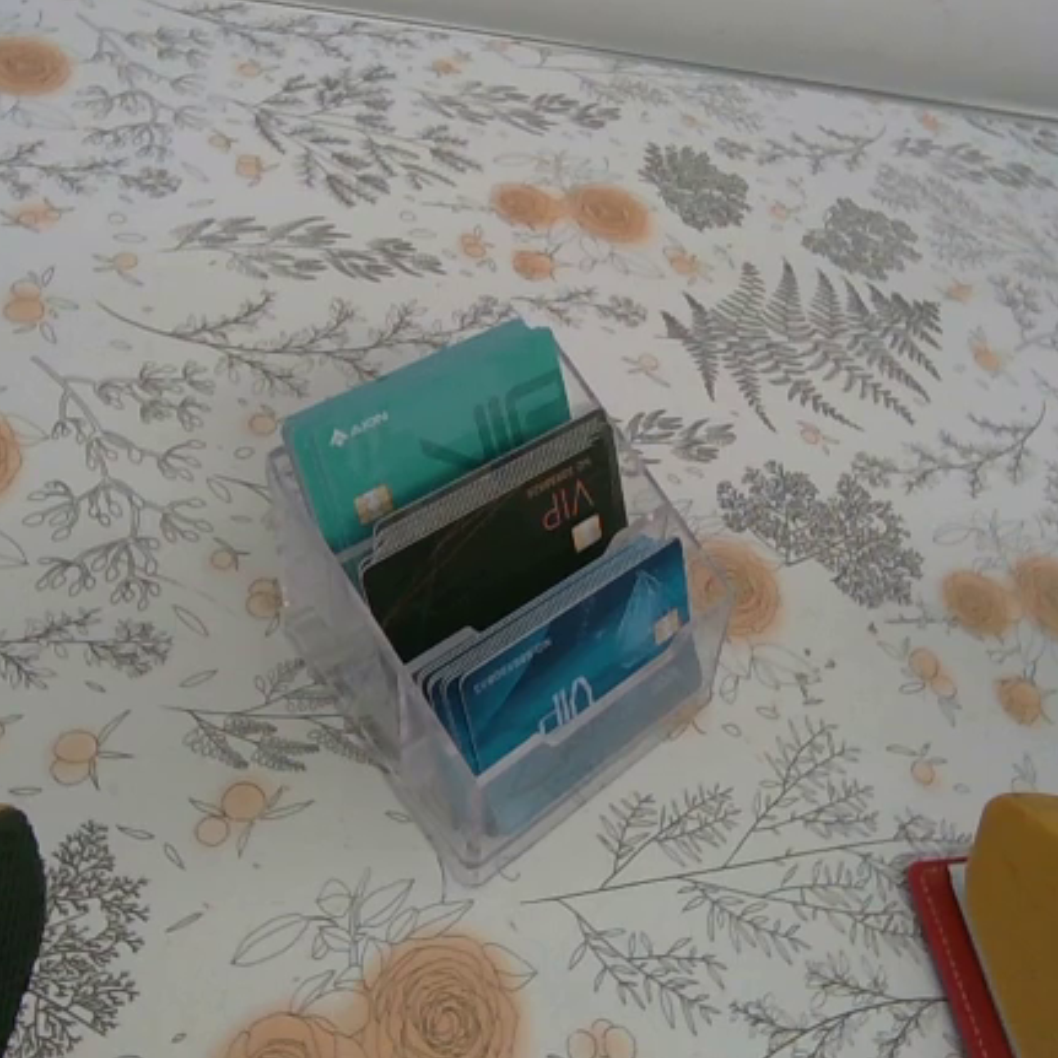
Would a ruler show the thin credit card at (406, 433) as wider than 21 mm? yes
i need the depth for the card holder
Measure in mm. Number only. 250
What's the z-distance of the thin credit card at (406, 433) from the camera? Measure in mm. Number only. 270
